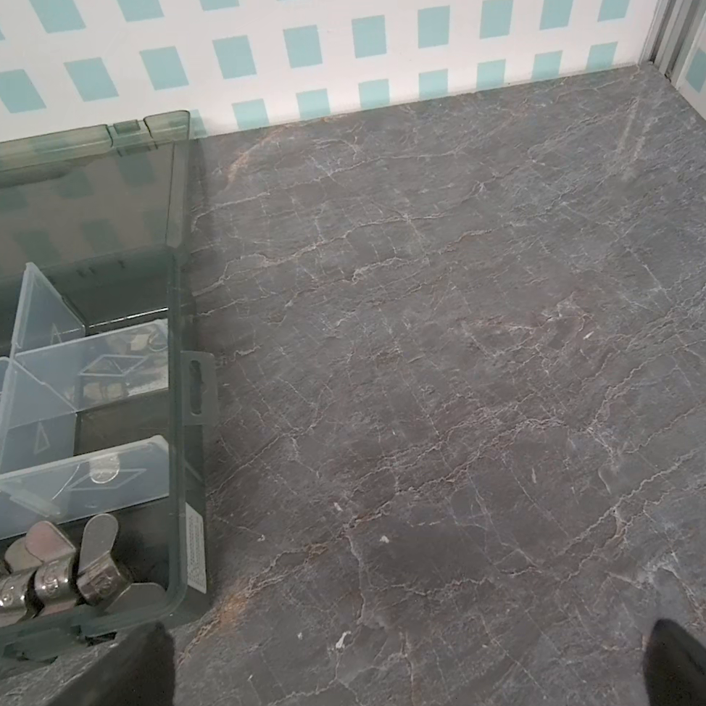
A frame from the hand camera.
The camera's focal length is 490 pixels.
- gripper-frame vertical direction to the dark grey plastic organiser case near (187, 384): down
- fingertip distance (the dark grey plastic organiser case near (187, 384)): 19.0 cm
